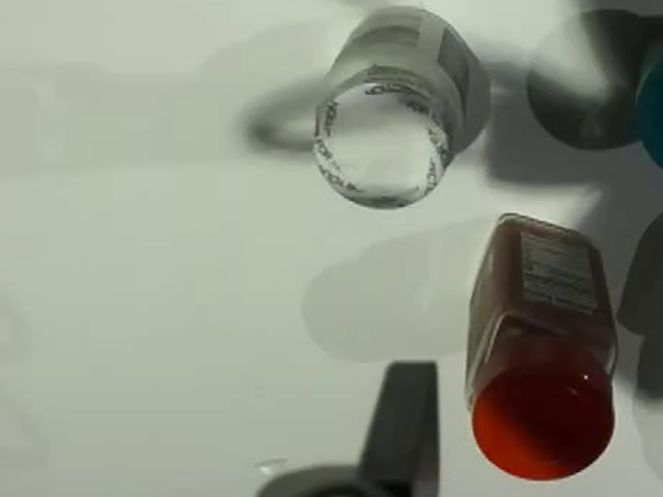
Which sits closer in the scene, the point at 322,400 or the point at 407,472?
the point at 407,472

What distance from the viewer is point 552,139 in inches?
15.50

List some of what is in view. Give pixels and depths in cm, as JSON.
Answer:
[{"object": "table", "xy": [101, 260], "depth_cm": 44.7}, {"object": "red-capped bottle", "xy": [542, 347], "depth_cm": 30.3}]

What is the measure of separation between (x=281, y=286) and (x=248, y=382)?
0.160ft

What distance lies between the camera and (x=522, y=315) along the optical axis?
31.9 cm

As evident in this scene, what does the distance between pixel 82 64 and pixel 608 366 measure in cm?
22.2

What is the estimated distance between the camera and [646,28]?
14.58 inches

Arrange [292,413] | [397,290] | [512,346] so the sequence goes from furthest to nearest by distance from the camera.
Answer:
1. [292,413]
2. [397,290]
3. [512,346]

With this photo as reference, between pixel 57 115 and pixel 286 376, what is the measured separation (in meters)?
0.136

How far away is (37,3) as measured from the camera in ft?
1.332

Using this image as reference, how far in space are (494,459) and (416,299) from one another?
13.4 centimetres

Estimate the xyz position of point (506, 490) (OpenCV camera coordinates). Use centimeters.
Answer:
(7.7, 10.7, 46.6)

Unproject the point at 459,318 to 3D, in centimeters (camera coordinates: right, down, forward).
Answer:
(5.2, 2.9, 43.3)

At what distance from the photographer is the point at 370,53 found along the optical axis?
0.338m

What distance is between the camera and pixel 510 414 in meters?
0.299

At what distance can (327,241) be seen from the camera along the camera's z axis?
1.400 feet

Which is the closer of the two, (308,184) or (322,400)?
(308,184)

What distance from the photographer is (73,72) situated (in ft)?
1.359
